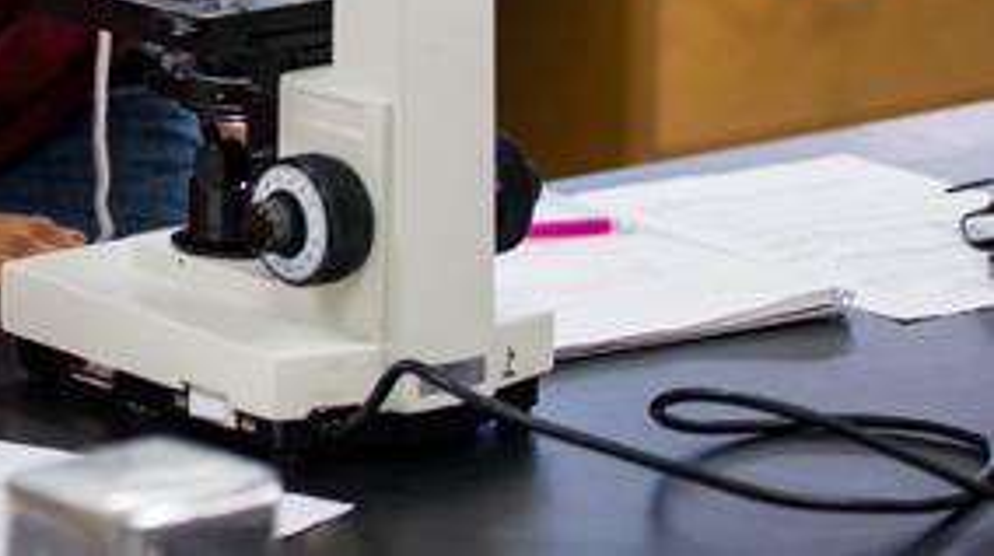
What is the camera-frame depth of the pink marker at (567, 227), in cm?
280.9
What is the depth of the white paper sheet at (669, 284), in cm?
271.6
